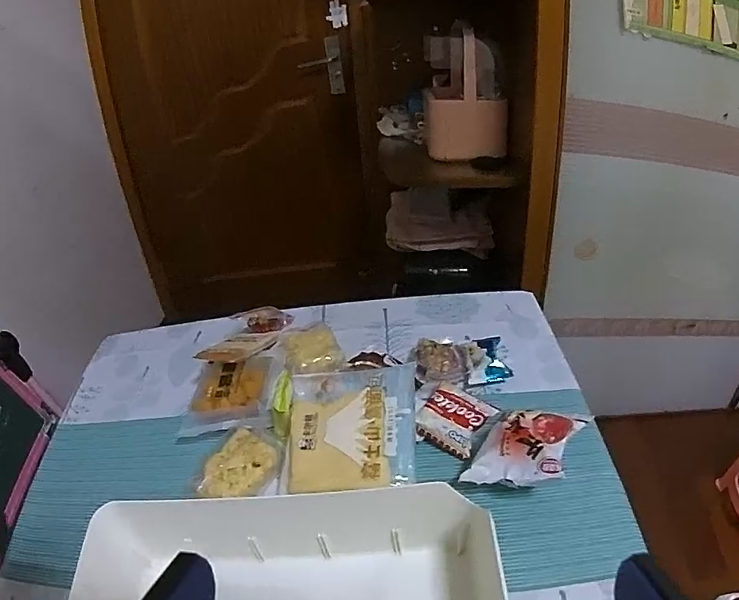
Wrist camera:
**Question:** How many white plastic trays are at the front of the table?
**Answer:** One tray

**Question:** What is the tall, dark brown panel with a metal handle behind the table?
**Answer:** A wooden door

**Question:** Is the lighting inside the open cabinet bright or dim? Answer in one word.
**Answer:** Dim

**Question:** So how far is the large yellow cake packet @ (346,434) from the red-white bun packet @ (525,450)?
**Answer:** About 163 mm, straight-line.

